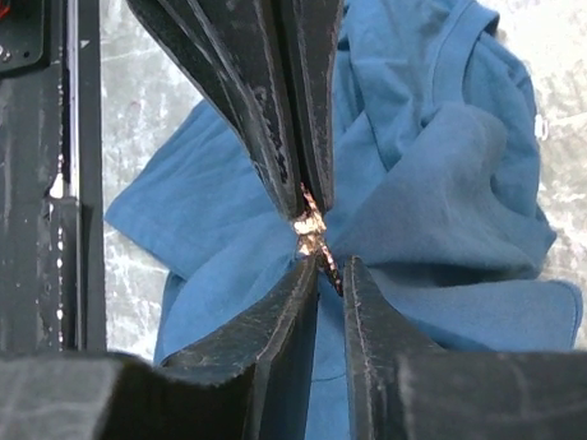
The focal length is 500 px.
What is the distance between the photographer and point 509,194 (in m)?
0.276

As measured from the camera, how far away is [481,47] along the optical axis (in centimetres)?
31.7

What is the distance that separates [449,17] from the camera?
33.2 cm

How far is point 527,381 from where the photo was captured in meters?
0.031

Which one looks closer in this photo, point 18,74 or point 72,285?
point 72,285

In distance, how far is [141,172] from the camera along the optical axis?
0.389 meters

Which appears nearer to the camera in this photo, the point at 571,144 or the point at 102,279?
the point at 571,144

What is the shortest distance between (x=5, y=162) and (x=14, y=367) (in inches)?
17.70

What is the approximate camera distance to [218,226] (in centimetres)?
35.3

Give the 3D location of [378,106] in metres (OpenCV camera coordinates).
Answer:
(0.052, -0.070, 0.303)

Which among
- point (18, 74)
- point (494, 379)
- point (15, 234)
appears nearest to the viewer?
point (494, 379)

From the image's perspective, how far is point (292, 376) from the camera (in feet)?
0.331

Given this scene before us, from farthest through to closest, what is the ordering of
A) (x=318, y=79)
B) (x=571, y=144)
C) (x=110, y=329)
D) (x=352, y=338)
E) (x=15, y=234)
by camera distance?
(x=15, y=234) → (x=110, y=329) → (x=571, y=144) → (x=318, y=79) → (x=352, y=338)

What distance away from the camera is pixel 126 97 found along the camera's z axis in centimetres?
41.7

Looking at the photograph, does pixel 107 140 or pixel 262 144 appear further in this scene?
pixel 107 140

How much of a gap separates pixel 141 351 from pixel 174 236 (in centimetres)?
8.1

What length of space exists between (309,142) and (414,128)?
0.636 feet

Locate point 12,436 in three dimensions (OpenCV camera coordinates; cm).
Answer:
(-1.7, 1.3, 3.3)

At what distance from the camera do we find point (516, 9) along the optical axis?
34.5 centimetres

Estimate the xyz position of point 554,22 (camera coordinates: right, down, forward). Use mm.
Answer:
(186, -141, 335)

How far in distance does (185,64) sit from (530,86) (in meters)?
0.254

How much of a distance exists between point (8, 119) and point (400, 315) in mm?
441

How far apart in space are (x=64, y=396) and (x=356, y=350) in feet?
0.173
